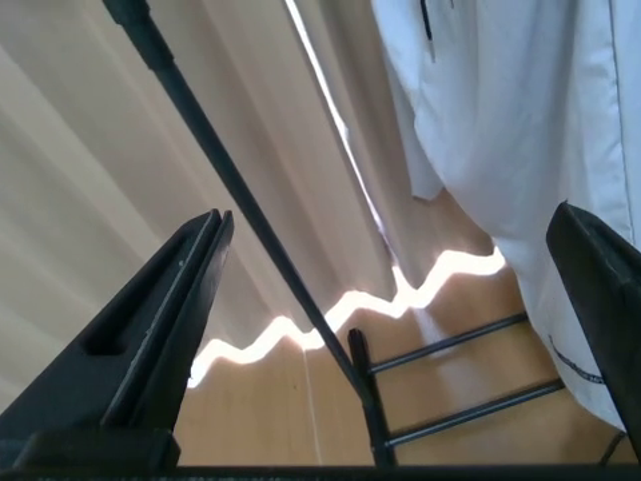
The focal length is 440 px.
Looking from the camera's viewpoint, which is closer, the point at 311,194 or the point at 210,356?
the point at 311,194

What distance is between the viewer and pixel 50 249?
0.830m

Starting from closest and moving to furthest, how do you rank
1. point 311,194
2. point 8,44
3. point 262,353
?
point 8,44
point 311,194
point 262,353

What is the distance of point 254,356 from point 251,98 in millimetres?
657

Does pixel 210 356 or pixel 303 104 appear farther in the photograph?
pixel 210 356

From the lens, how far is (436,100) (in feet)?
1.598

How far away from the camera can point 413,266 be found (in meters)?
1.004

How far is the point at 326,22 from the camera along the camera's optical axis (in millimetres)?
630

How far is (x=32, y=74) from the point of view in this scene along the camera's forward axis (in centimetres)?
64.2

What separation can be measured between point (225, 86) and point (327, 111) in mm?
165

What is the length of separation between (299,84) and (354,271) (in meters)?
0.432

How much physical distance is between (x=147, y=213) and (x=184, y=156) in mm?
144

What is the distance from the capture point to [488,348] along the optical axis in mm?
890

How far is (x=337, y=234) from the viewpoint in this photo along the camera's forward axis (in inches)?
35.02

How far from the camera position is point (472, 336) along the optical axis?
0.919m

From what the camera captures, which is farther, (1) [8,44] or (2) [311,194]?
(2) [311,194]

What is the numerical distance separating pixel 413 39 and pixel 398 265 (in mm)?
585

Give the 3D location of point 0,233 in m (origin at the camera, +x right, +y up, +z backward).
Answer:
(-0.551, 0.013, -0.796)

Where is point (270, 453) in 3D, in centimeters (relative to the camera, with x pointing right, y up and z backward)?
(-10.4, -44.9, -92.4)

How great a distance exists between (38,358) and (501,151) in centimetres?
105.6

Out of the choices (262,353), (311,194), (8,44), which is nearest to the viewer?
(8,44)

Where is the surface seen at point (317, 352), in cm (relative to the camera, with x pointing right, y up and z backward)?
(-0.7, -26.9, -105.5)

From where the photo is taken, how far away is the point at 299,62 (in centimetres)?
66.1
